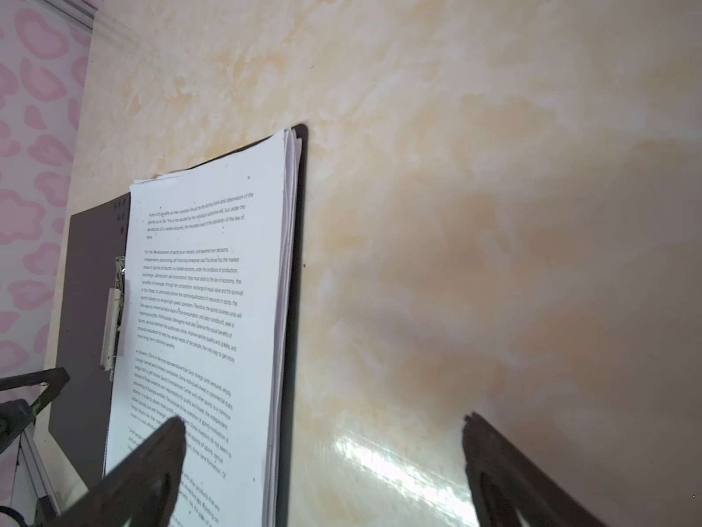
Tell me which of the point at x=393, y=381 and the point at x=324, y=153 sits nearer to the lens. The point at x=393, y=381.
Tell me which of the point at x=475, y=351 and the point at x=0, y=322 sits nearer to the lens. The point at x=475, y=351.
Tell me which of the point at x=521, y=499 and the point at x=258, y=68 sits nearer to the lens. The point at x=521, y=499.
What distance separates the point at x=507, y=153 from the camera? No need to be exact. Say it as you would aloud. Five inches.
